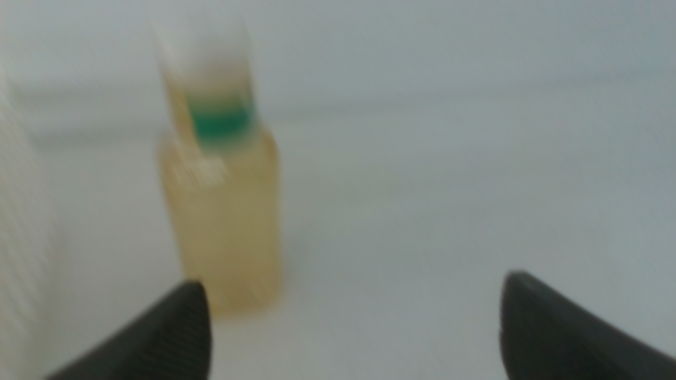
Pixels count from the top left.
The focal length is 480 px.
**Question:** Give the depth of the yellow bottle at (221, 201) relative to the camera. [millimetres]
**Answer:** 245 mm.

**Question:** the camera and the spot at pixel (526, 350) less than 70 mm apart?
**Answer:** Nope.

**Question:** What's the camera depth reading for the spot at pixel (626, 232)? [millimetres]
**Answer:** 408 mm.

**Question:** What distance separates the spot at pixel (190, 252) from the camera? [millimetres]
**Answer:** 273 mm.

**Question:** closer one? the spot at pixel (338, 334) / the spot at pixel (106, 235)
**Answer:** The spot at pixel (338, 334).

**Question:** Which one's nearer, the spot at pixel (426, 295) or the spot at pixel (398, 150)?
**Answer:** The spot at pixel (426, 295).

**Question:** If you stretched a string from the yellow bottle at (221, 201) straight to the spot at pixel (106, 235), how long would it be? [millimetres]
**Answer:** 185 mm.

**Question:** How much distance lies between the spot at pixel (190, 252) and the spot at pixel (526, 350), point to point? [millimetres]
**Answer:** 212 mm.

